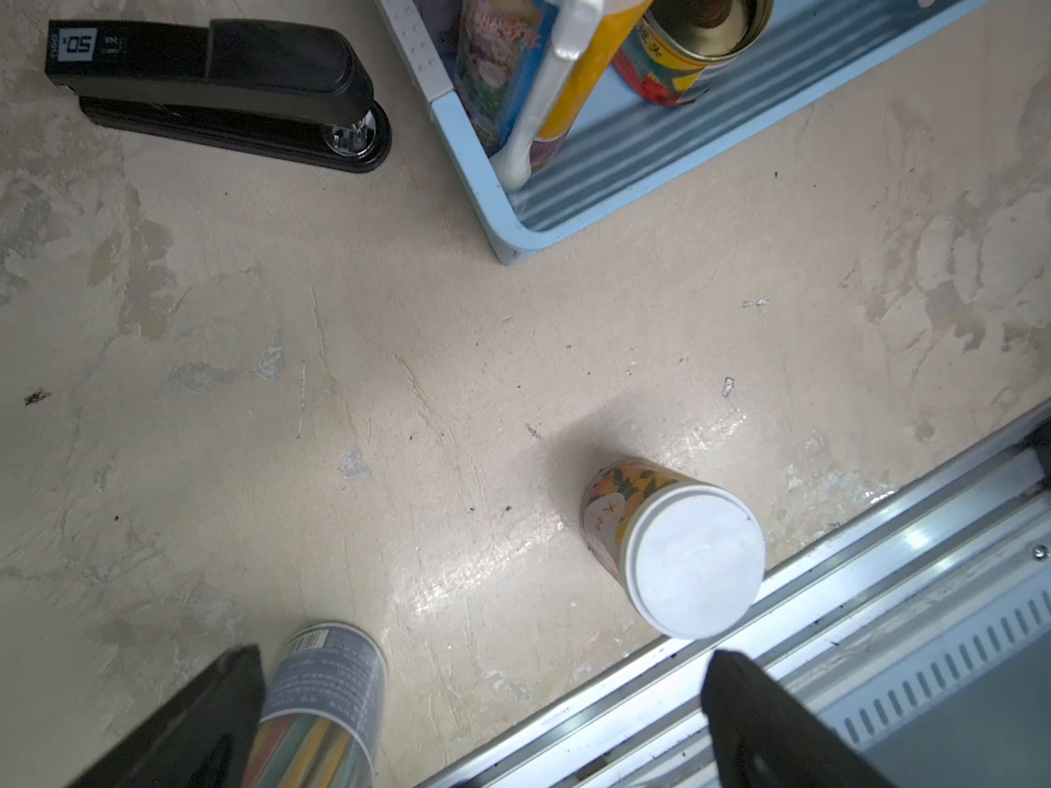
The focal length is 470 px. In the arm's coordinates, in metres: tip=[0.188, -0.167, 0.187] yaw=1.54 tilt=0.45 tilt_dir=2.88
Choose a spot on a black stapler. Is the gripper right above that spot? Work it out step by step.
Black stapler: pixel (246, 85)
Going straight down, the gripper lands at: (456, 492)
Error right in the picture: about -0.089 m
Error up in the picture: about 0.174 m
Picture right, in the arm's axes = (cos(yaw), sin(yaw)) = (cos(1.54), sin(1.54)) = (0.031, 1.000)
Picture up, in the arm's axes = (-sin(yaw), cos(yaw)) = (-1.000, 0.031)
Move = error right * picture right + error up * picture up = -0.089 * (0.031, 1.000) + 0.174 * (-1.000, 0.031) = (-0.177, -0.084) m
Goal = tip + move = (0.188, -0.167) + (-0.177, -0.084) = (0.011, -0.251) m
Distance to move = sqrt((-0.177)^2 + (-0.084)^2) = 0.196 m
Lined up (within 0.02 m)? 0.196 >= 0.02, so no
